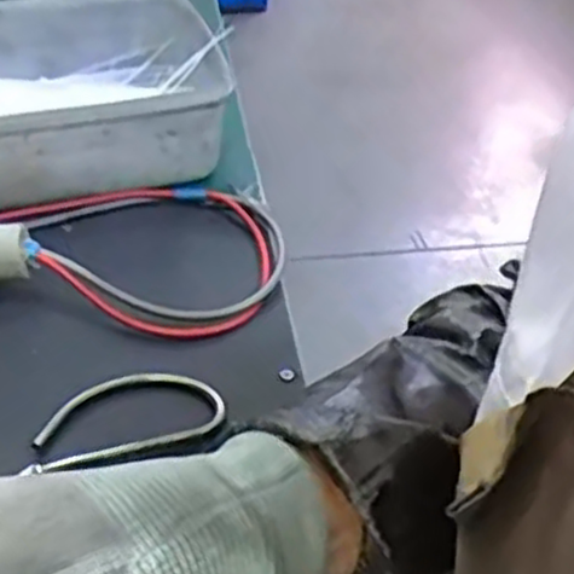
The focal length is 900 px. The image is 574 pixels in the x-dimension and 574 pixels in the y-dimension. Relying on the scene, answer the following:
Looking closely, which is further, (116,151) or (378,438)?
(116,151)

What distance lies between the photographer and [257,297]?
48.5cm

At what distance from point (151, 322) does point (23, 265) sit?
2.83 inches

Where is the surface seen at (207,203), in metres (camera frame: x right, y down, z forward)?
(-0.048, -0.050, 0.547)

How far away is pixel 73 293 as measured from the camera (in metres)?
0.467

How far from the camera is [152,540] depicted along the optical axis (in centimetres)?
22.1

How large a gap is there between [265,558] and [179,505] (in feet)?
0.102

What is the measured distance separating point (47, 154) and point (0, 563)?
34.7 centimetres

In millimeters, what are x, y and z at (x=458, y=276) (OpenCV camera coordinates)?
(315, -19, 1688)

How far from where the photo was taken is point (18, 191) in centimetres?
52.4

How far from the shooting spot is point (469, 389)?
0.332 m

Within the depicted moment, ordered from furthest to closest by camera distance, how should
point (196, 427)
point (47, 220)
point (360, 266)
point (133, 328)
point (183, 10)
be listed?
point (360, 266) > point (183, 10) > point (47, 220) > point (133, 328) > point (196, 427)

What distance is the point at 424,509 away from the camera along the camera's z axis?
0.908 ft

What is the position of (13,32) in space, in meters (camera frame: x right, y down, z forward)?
(-0.190, -0.178, 0.627)

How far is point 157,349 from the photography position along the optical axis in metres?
0.457

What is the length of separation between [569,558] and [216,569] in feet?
0.291

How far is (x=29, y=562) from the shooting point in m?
0.207

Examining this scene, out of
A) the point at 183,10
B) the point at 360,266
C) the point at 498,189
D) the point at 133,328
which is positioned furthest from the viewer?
the point at 498,189

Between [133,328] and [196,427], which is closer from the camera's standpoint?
[196,427]

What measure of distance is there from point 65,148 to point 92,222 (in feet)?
0.153

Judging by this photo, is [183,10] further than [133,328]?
Yes

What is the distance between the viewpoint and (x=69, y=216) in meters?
0.534

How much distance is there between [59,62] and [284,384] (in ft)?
1.038
